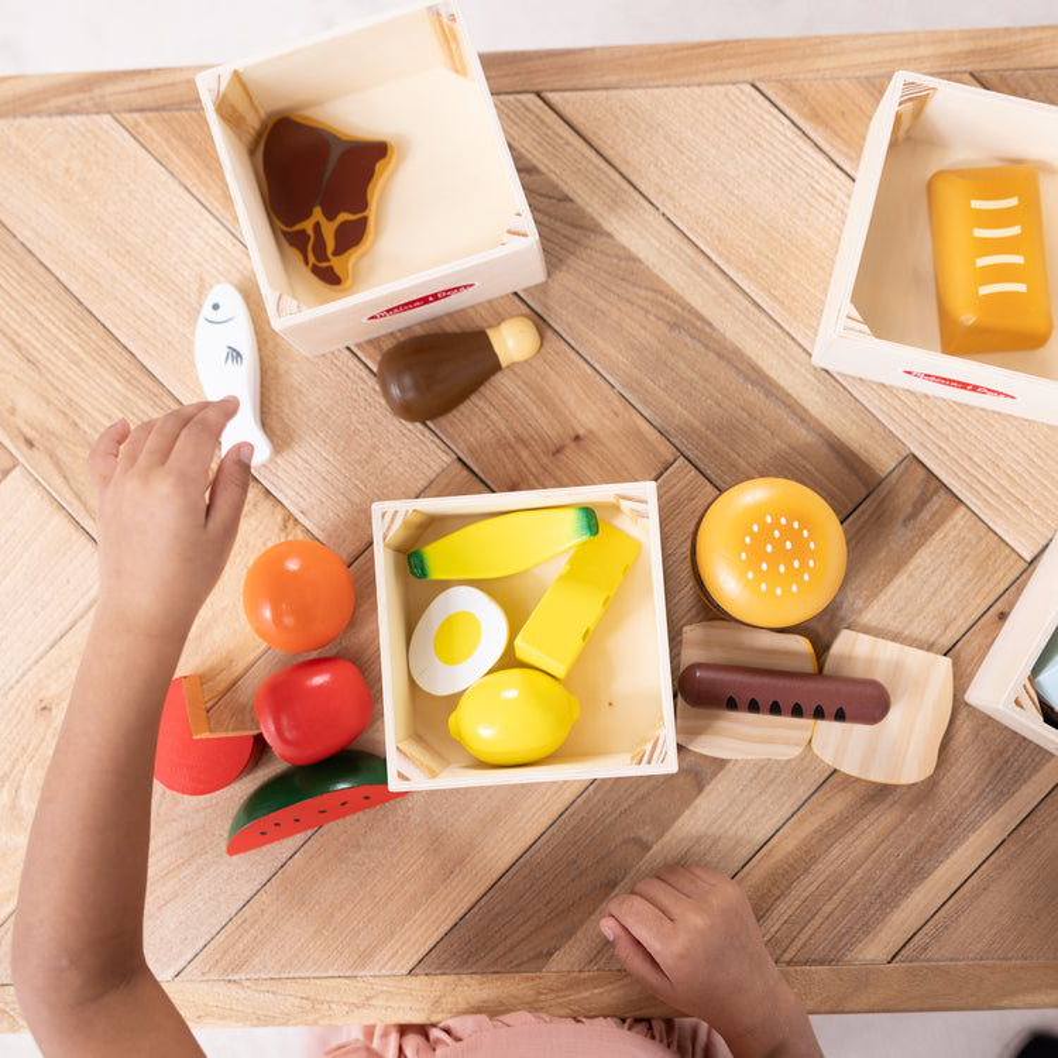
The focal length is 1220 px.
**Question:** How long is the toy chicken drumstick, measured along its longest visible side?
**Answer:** 3 inches

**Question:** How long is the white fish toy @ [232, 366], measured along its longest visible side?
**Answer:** 3 inches

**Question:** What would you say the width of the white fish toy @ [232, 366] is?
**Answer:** 1 inch

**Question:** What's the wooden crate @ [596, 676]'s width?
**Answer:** 5 inches

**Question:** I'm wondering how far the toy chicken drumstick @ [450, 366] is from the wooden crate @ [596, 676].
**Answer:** 6 inches

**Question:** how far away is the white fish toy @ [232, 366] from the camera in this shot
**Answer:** 22 inches

